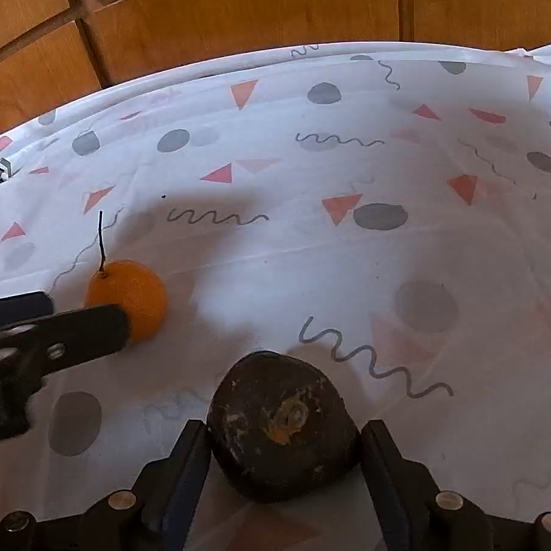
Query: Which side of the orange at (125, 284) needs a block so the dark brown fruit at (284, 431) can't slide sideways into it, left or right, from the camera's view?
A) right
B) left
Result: A) right
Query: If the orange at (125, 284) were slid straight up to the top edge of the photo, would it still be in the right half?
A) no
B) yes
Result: A) no
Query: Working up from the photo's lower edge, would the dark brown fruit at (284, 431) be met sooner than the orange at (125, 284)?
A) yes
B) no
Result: A) yes
